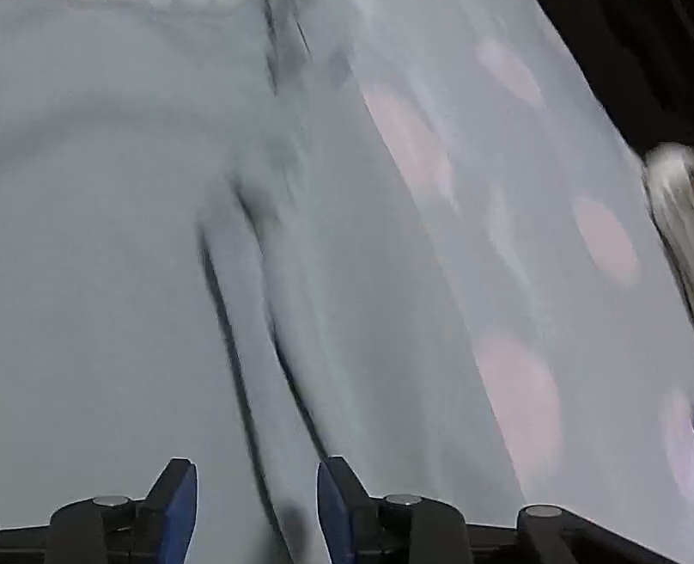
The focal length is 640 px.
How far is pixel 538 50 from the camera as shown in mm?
547

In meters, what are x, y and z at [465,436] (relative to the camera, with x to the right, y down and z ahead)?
(0.051, 0.064, 0.263)

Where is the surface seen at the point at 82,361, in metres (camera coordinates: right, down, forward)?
(-0.087, 0.026, 0.197)

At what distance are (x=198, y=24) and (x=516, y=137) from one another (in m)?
0.23

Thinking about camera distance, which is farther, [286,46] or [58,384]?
[286,46]

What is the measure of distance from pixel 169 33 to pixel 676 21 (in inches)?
18.01

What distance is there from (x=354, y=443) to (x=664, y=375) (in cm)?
28.2

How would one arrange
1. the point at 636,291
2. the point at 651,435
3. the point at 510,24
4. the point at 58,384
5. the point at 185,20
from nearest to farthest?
the point at 58,384 < the point at 185,20 < the point at 651,435 < the point at 636,291 < the point at 510,24

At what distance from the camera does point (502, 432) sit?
0.954ft

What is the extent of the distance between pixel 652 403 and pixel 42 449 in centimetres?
35.9

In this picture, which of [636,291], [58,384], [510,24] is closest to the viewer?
[58,384]

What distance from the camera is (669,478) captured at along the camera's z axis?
0.36 m

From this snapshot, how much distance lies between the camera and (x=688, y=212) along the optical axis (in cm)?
47.4

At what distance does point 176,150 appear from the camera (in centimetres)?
26.2

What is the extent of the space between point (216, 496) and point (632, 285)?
0.35 m

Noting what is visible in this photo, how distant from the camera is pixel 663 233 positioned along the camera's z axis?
50.2 centimetres

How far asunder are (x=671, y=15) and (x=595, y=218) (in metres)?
0.24

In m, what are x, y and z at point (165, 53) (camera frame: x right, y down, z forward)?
(-0.085, -0.111, 0.287)

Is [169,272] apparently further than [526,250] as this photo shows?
No

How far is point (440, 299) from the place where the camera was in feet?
0.98

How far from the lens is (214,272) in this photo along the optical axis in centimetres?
24.3

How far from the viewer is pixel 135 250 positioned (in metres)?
0.23

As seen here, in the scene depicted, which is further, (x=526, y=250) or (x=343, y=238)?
(x=526, y=250)
